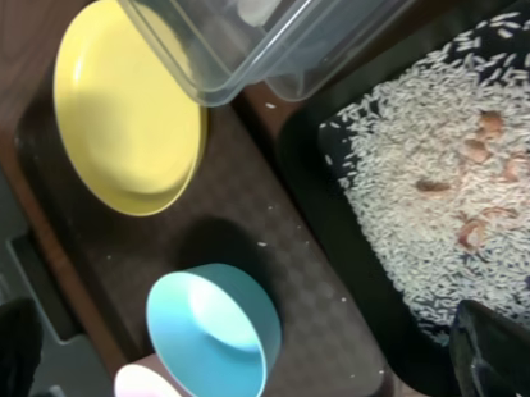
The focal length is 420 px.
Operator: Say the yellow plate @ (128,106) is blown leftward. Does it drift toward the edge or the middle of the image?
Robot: The edge.
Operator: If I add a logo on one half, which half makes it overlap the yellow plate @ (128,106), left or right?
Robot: Left.
